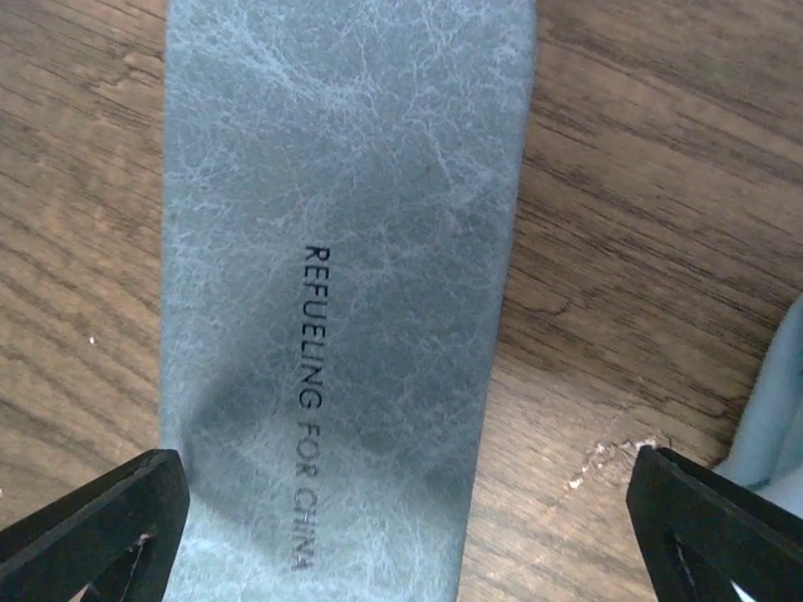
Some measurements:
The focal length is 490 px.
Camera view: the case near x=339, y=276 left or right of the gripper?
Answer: Left.
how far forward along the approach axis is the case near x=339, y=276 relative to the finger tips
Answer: Roughly 0.9 cm.
